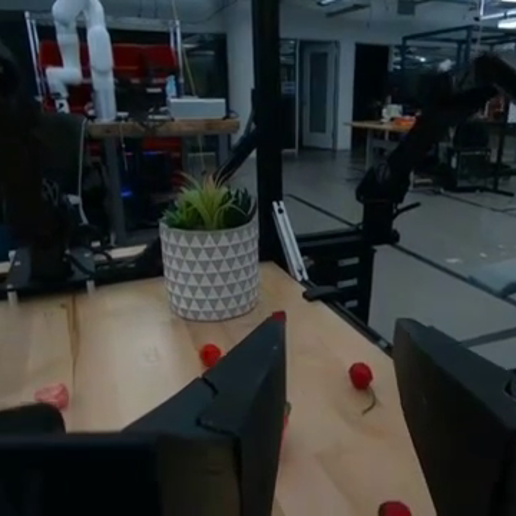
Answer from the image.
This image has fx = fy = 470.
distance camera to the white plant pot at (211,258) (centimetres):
59.4
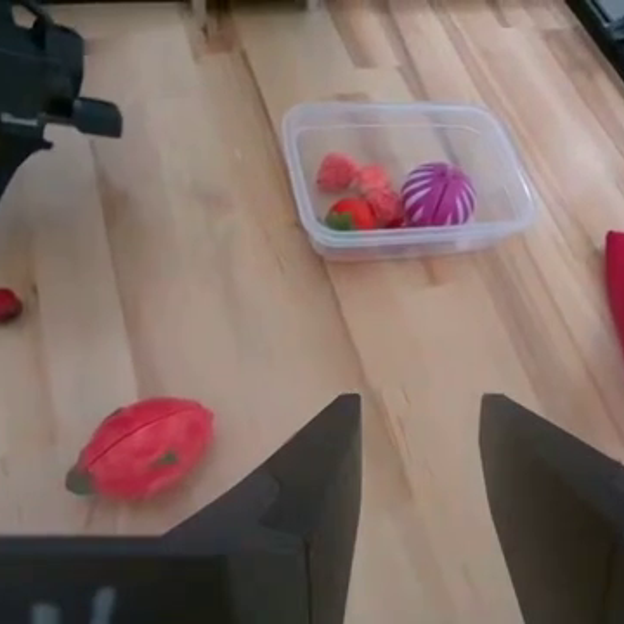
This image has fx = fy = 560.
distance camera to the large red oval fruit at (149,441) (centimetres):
28.1
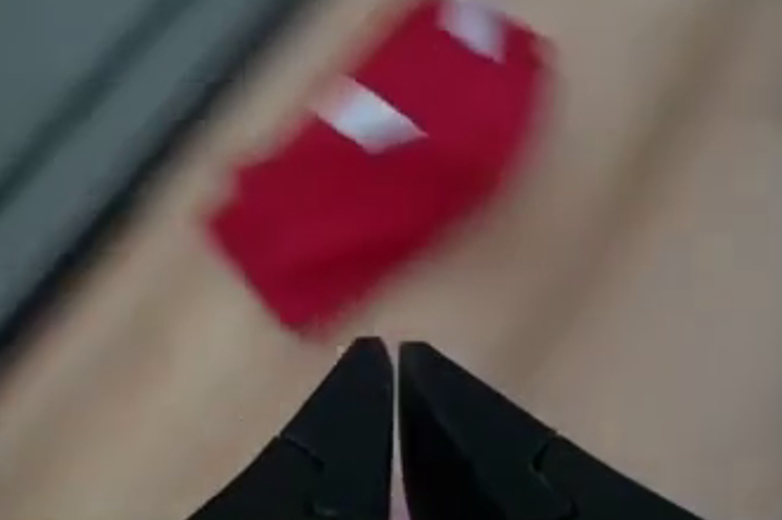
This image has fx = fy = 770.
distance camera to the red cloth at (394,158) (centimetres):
42.1
